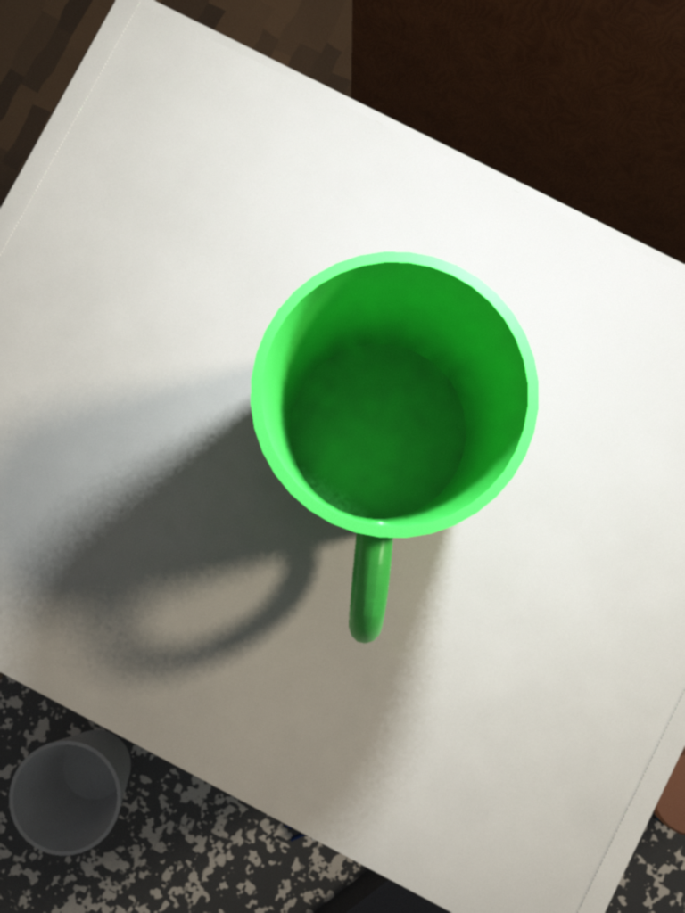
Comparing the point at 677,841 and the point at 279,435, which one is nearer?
the point at 279,435

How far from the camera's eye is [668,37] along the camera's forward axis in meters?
0.556

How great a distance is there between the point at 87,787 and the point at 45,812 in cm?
4.7

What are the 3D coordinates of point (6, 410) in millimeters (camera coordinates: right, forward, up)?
(-141, 324, 19)

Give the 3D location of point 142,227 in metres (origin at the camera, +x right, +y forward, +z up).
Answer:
(-0.085, 0.328, 0.097)

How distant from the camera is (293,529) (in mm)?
320

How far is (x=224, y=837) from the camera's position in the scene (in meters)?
0.681

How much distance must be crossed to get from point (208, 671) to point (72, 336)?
15.1 centimetres

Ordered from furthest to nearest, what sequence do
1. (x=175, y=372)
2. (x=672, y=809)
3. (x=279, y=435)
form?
(x=672, y=809) > (x=175, y=372) > (x=279, y=435)

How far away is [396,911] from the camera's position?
674 mm

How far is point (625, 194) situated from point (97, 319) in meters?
0.626

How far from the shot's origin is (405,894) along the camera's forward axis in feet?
2.213

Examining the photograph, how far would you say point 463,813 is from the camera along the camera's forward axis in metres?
0.313

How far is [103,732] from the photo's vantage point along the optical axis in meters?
0.679

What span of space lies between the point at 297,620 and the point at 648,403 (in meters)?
0.172

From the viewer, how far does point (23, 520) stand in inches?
12.63

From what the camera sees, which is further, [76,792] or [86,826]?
[76,792]

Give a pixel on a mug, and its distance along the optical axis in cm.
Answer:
(393, 405), 31.9 cm
